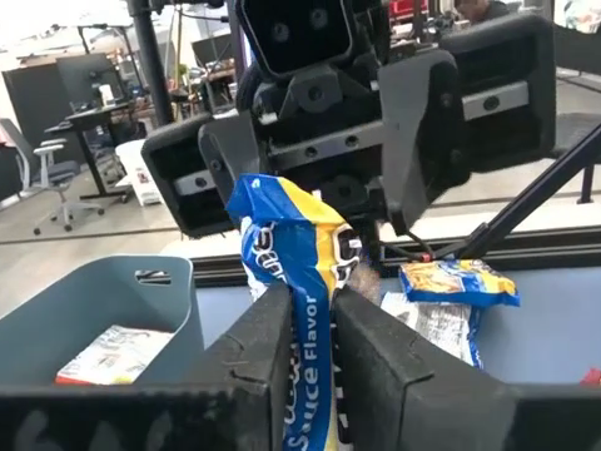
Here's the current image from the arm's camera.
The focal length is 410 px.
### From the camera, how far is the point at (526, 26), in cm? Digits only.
15.9

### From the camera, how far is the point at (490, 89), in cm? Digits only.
17.6

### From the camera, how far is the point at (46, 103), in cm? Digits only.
416.3

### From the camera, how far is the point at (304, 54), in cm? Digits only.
19.0

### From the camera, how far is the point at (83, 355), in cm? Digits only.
45.7

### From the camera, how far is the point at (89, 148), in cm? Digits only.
391.0

